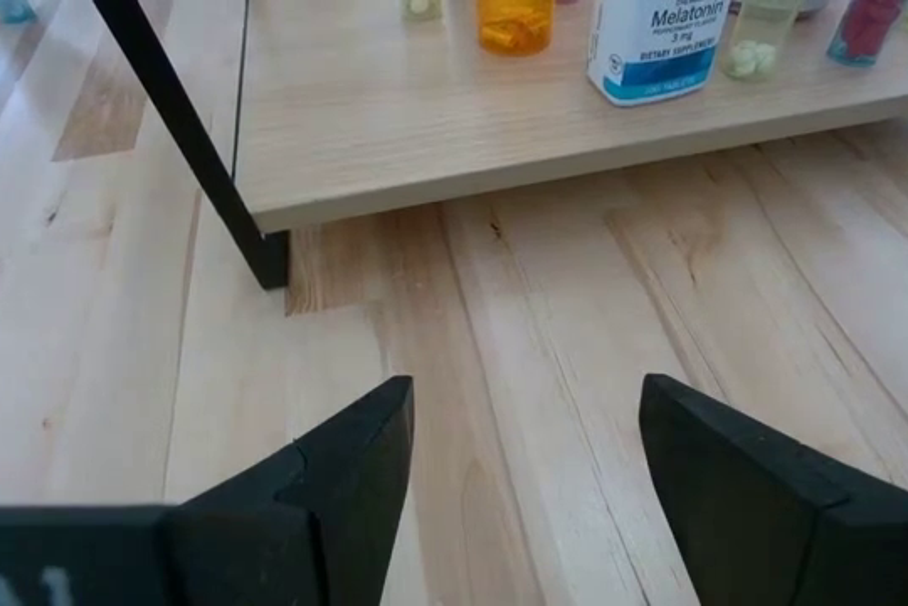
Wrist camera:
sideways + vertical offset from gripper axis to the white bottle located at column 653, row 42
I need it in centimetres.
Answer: right 5.6, up 7.7
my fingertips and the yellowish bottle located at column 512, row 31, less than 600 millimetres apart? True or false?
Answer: True.
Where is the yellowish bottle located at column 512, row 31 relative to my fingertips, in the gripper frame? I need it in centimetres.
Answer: right 0.2, up 8.7, forward 20.5
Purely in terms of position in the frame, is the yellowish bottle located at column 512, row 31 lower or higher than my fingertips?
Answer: Higher.
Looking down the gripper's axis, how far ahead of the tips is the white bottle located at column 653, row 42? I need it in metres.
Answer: 0.146
